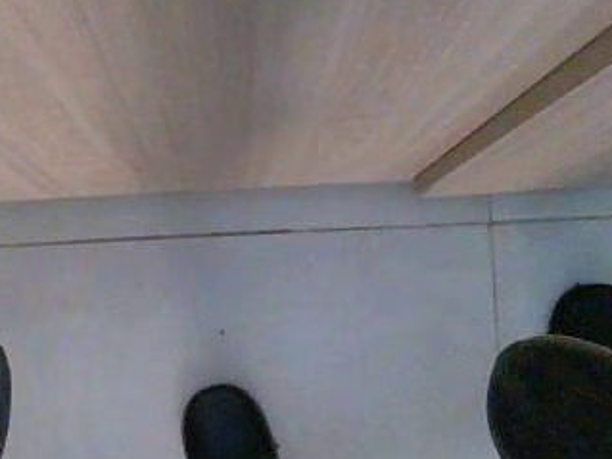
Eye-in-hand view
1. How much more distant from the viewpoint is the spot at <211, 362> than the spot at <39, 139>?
22.6cm.
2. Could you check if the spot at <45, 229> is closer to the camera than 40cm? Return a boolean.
False
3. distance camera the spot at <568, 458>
8.7cm.
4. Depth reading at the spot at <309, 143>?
45.2cm.
